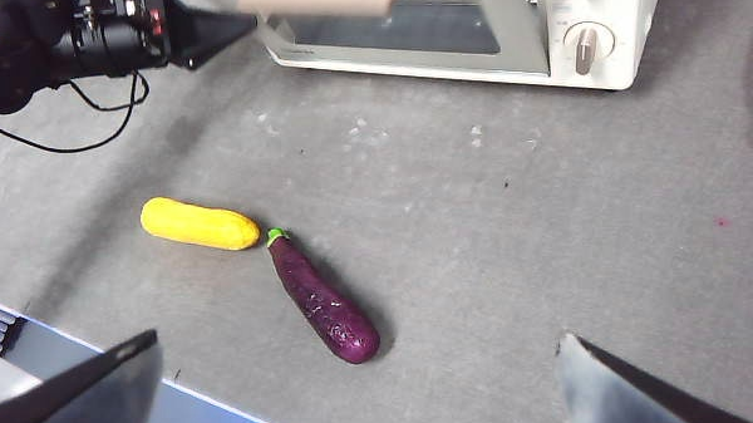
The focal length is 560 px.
the cream-white oven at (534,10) vertical offset from gripper line, end-effector frame: 0.08 metres up
end effector to the cream-white oven axial: 0.36 metres
distance, fingertips to the purple aubergine: 0.31 metres
left or right from the gripper to the cream-white oven: Right
